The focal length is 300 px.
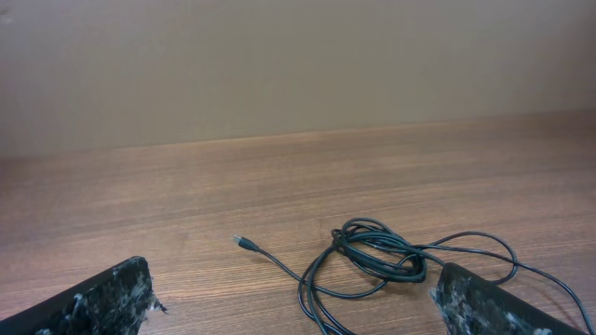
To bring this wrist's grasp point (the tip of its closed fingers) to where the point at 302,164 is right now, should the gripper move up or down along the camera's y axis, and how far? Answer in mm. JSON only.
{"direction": "up", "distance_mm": 41}

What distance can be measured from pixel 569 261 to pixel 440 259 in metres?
0.132

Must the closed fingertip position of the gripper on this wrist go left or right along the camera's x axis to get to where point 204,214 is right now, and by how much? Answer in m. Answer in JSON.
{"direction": "left", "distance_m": 0.125}

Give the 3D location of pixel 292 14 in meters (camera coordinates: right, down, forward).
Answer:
(-0.010, -0.268, 0.523)

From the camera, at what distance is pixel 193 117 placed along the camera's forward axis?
23.28 inches

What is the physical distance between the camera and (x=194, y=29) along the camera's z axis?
516 millimetres

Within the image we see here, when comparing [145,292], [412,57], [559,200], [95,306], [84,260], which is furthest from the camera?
[412,57]

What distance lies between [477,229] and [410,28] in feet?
1.277

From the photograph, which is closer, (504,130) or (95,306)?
(95,306)

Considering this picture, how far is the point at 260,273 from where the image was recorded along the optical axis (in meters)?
0.314

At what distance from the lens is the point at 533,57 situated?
61.8 cm

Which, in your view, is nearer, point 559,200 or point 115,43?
point 559,200

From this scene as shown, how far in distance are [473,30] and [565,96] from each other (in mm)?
304

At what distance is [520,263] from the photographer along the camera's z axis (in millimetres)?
308

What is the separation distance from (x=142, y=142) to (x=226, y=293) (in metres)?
0.430

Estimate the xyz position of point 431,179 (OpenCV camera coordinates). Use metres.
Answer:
(0.204, 0.016, 0.461)

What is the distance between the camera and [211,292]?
295 mm

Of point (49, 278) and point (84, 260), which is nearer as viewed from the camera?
point (49, 278)

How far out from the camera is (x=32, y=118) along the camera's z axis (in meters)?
0.552

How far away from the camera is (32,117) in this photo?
1.809 ft

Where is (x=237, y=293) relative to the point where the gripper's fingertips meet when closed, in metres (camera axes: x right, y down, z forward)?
(-0.058, 0.088, 0.198)

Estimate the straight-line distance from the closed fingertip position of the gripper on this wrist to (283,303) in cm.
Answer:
20.9

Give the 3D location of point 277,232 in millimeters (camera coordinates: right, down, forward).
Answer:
(-25, 78, 369)

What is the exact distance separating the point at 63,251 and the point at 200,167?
0.223 m

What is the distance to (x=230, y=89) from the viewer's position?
1.884 feet

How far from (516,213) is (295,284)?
299 millimetres

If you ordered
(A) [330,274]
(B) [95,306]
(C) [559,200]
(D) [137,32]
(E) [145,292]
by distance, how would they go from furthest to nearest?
(D) [137,32]
(C) [559,200]
(A) [330,274]
(E) [145,292]
(B) [95,306]
